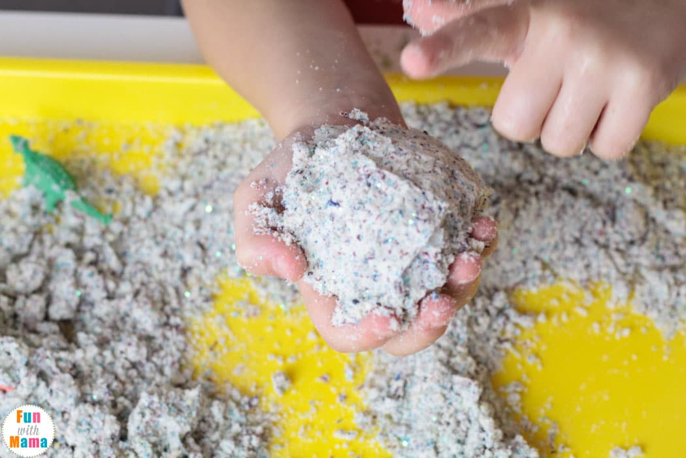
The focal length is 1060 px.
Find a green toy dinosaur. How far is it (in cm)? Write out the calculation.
Location: (51, 179)
Opposite edges: (10, 140), (106, 224)
Span in the image = √((106 - 10)² + (224 - 140)²) = 128 px
Real span ≈ 4.6 cm
Distance = focal length × real span / span in the image = 1060 × 4.6 / 128 = 38.1 cm
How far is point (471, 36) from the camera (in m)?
0.277
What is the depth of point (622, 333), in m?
0.366
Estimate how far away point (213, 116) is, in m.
0.410
